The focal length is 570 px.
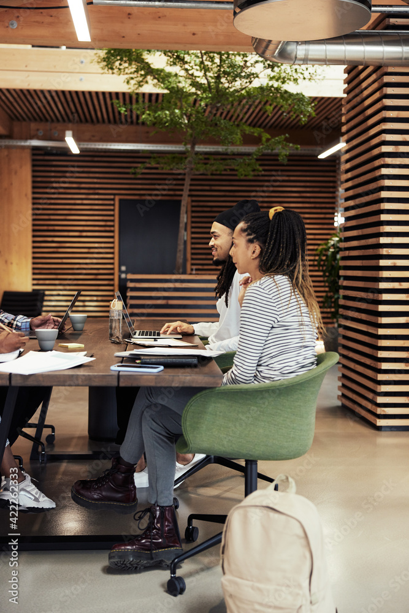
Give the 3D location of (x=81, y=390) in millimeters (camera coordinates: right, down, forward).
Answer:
(-1365, 933, 6305)

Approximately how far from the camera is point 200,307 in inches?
251

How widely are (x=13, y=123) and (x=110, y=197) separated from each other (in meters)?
2.13

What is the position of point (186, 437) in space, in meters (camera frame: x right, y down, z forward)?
(-0.07, 0.48, 2.07)

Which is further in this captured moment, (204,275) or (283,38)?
(204,275)

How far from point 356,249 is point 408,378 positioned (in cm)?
127

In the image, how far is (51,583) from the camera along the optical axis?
2.19 m

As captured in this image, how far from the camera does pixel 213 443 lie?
2.07 metres

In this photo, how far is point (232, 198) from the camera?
35.4 ft

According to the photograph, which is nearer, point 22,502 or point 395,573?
point 395,573

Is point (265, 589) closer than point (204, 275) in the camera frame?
Yes

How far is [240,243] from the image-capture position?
240cm

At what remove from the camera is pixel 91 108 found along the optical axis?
30.6 ft

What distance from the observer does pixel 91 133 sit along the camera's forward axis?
10.3 m

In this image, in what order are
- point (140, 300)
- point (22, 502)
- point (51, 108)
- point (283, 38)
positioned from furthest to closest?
point (51, 108) > point (140, 300) > point (283, 38) > point (22, 502)

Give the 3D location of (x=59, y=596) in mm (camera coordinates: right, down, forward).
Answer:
(-538, 1074, 2107)

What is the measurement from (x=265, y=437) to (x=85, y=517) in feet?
4.09

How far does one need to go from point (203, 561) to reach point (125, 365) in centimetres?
98

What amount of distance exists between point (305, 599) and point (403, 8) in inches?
172

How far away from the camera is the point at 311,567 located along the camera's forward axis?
162 centimetres

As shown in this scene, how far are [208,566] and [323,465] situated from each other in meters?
1.56

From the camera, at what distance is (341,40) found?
4.66 metres

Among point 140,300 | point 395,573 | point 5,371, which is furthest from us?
point 140,300
